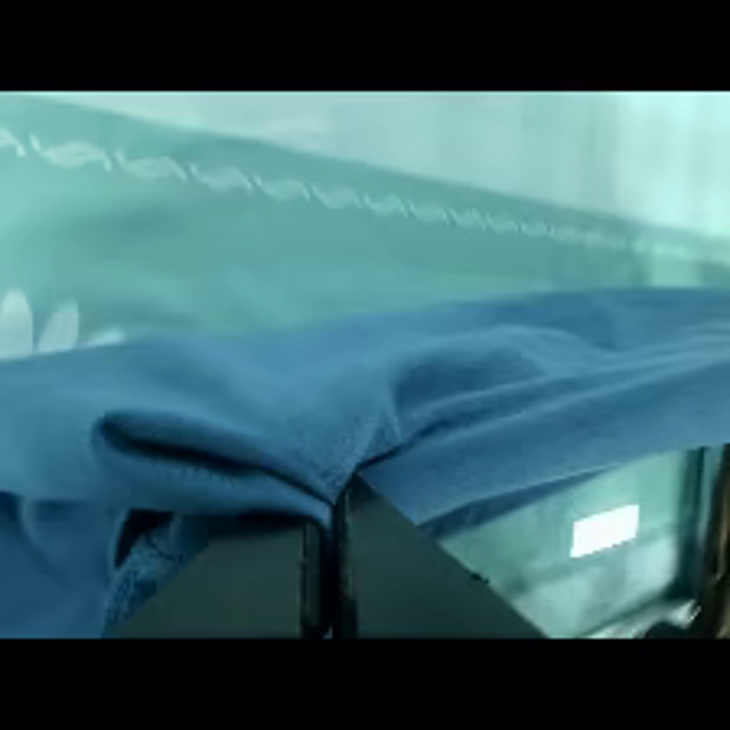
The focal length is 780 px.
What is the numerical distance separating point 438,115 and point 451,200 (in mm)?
48

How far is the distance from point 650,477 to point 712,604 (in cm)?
17.8

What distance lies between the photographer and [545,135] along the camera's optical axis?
514 mm

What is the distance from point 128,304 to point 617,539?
474 millimetres

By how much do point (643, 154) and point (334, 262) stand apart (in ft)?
1.062

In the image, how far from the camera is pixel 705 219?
0.675 m

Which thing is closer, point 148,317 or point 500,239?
point 148,317

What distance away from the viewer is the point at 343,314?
16.20 inches

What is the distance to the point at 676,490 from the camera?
70.2 centimetres

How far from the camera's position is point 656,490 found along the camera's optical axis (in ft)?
2.226

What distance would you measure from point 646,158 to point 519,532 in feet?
0.995

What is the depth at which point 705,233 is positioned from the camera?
0.677 meters

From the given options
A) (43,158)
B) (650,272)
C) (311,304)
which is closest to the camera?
(43,158)

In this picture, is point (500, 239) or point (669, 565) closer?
point (500, 239)

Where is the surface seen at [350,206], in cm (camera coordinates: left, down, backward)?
(-0.5, -8.9, -41.0)

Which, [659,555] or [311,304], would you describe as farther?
[659,555]

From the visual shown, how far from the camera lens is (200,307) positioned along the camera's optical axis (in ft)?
1.165

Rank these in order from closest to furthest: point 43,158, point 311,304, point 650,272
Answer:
point 43,158 < point 311,304 < point 650,272

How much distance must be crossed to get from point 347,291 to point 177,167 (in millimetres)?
112

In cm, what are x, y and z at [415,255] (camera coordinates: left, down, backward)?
(-4.3, -6.9, -44.5)

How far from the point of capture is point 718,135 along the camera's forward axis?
673mm

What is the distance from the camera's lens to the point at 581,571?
610mm

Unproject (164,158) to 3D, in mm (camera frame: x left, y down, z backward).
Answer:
(76, -95, -339)
